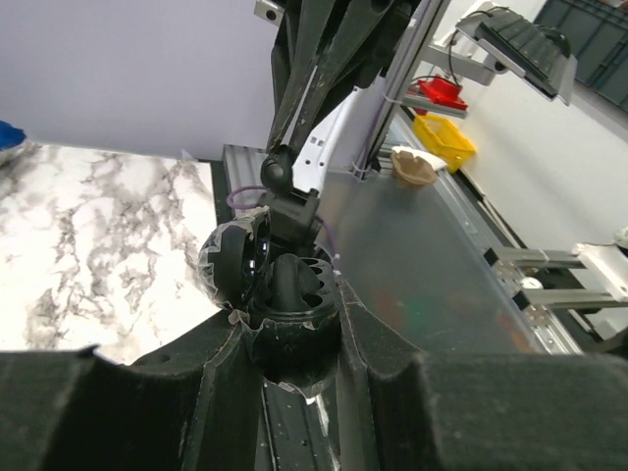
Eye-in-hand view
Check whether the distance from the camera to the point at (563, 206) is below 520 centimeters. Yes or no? Yes
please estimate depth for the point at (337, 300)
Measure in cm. Around 11.9 centimeters
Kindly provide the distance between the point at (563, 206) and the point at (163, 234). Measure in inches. Around 88.4 inches
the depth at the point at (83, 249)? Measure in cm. Around 50.9 centimeters
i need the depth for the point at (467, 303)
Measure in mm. Around 683 millimeters
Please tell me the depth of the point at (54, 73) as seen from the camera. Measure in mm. Around 595 millimeters
